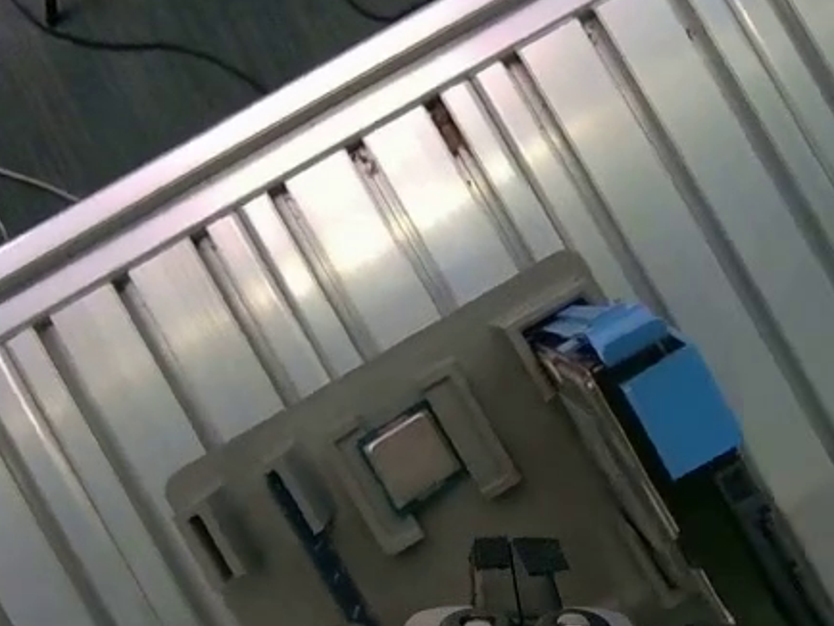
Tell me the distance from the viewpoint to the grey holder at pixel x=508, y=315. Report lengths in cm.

Looks like 32.2 cm.

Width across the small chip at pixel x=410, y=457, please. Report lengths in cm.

Just about 3.1 cm.

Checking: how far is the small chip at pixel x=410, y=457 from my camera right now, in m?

It's roughly 0.318 m from the lens.

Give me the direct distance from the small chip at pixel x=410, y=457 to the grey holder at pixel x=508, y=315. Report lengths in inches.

About 2.8 in apart.

